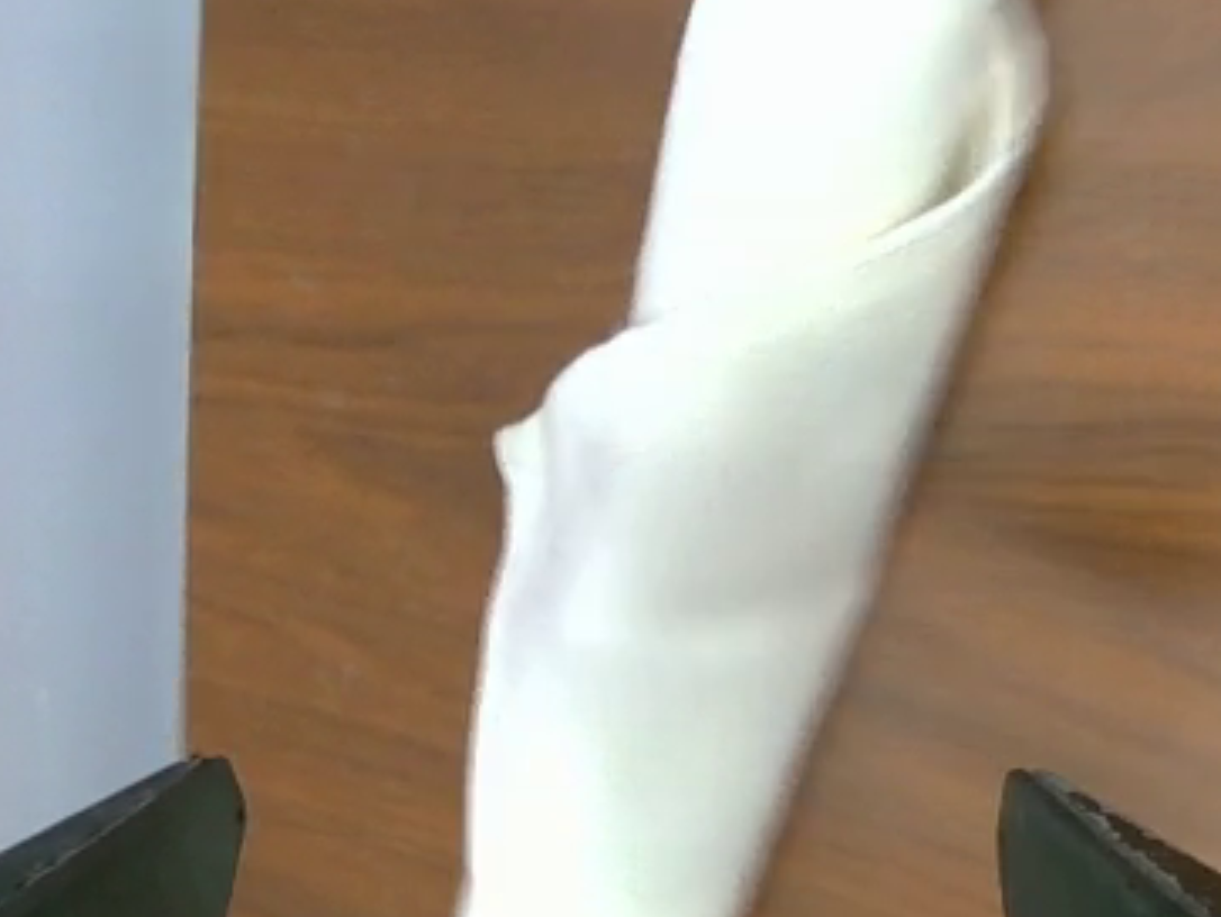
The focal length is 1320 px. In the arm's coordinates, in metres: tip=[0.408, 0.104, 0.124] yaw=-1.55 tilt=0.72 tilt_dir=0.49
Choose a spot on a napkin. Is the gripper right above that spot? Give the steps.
Napkin: at (706, 477)
Where the gripper would land: (831, 614)
Offset right in the picture ≈ -0.015 m
Offset up in the picture ≈ 0.026 m
Picture right, in the arm's axes = (cos(yaw), sin(yaw)) = (cos(-1.55), sin(-1.55)) = (0.021, -1.000)
Picture up, in the arm's axes = (-sin(yaw), cos(yaw)) = (1.000, 0.021)
Move = offset right · picture right + offset up · picture up = -0.015 · (0.021, -1.000) + 0.026 · (1.000, 0.021) = (0.026, 0.016) m
New position = tip + move = (0.408, 0.104) + (0.026, 0.016) = (0.434, 0.120) m
Length of the move = √(0.026² + 0.016²) = 0.031 m
Lined up (within 0.02 m)? 0.031 ≥ 0.02, so no
